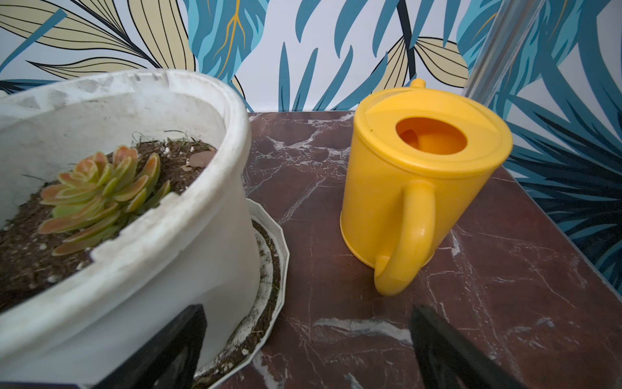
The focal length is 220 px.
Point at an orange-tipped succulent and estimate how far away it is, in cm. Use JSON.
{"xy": [100, 196], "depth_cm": 10.9}
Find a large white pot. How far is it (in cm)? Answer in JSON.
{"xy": [91, 310], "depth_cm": 5.1}
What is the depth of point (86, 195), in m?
0.11
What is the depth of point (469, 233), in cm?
22.5
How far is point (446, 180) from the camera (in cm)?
11.8
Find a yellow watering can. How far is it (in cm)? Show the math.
Pixel: (461, 149)
Edge pixels: (352, 139), (458, 218)
Apparent span = √((458 − 352)² + (218 − 139)²) = 132 px
True span ≈ 8.5 cm
Distance = focal length × true span / apparent span = 220 × 8.5 / 132 = 14.2 cm
